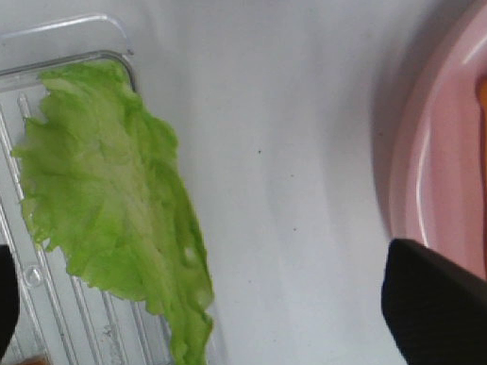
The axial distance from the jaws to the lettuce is 2 in.
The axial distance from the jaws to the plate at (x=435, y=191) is 3 in.
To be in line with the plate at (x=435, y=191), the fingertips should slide 4 in to the right.
